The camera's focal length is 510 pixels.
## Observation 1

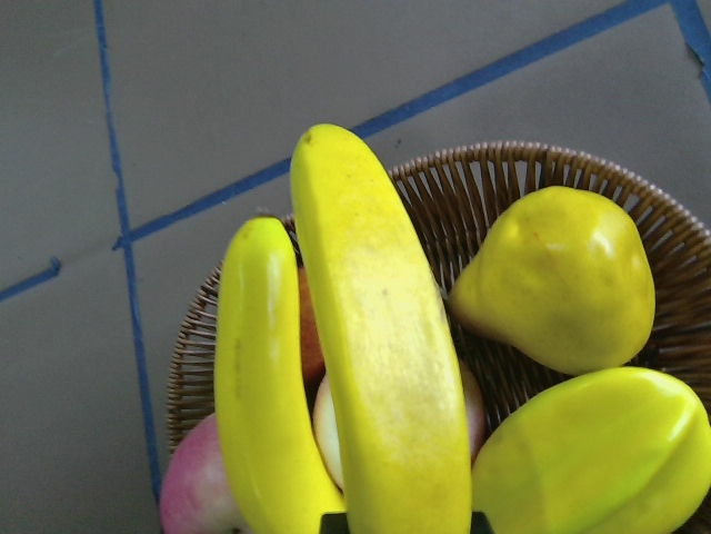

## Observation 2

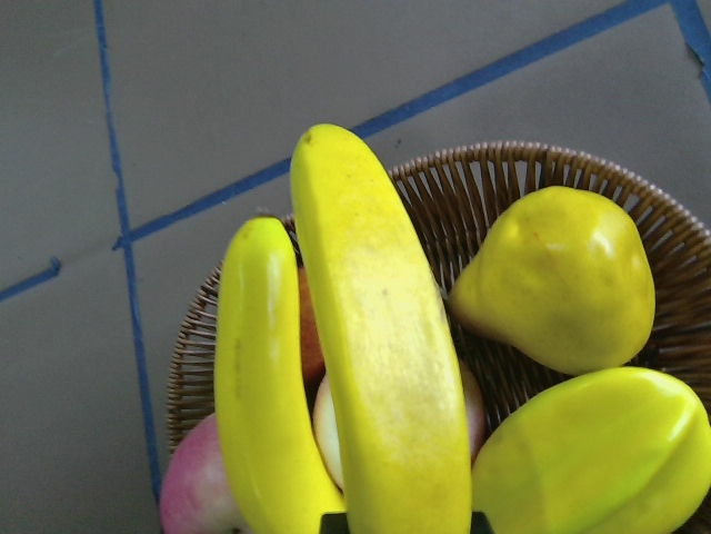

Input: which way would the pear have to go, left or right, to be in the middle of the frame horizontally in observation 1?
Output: left
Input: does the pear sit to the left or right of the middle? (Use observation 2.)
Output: right
